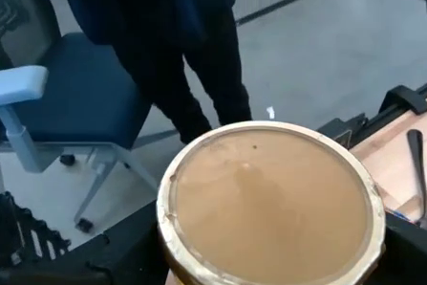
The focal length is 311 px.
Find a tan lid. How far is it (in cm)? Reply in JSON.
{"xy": [268, 208], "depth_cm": 8.1}
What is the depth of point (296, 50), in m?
1.896
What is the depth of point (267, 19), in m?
2.112
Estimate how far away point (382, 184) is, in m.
0.400
